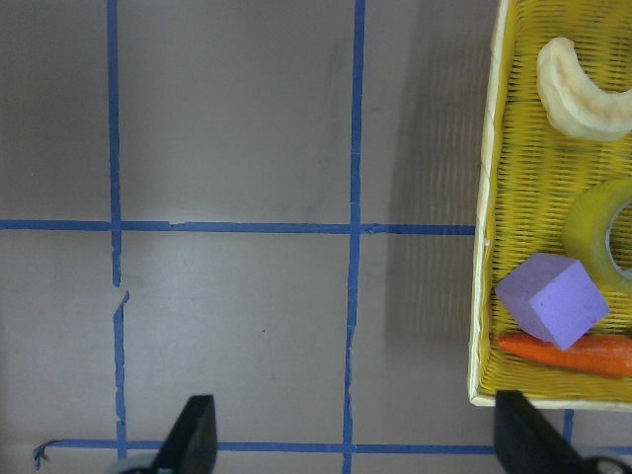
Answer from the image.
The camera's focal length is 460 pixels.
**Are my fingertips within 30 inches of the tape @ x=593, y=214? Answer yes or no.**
Yes.

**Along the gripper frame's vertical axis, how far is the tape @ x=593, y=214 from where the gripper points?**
2.0 inches up.

